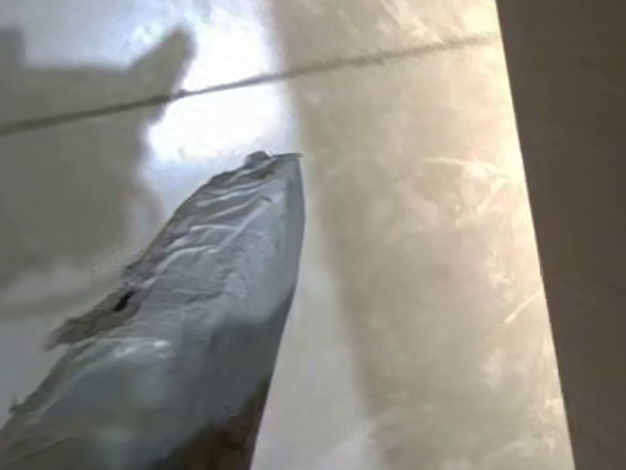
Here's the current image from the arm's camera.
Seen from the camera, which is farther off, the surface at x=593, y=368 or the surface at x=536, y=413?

surface at x=536, y=413

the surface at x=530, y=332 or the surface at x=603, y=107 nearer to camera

surface at x=603, y=107

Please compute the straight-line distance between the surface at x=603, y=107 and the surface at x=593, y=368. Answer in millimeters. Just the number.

115

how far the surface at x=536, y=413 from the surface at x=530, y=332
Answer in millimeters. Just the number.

57

